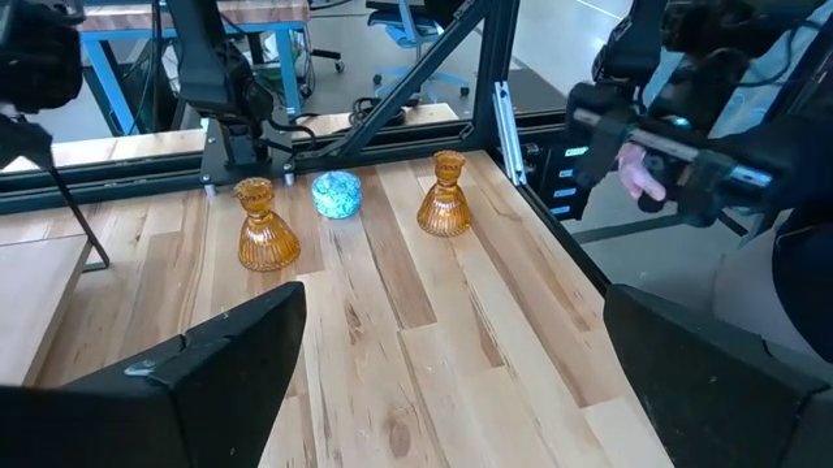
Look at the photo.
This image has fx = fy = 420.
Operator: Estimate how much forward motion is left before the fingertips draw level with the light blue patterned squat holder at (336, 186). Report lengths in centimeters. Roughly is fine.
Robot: 43
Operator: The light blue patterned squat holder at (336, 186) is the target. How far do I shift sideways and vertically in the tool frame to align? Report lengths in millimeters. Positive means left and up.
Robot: (117, -66)
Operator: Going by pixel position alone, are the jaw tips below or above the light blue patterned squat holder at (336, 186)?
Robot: below
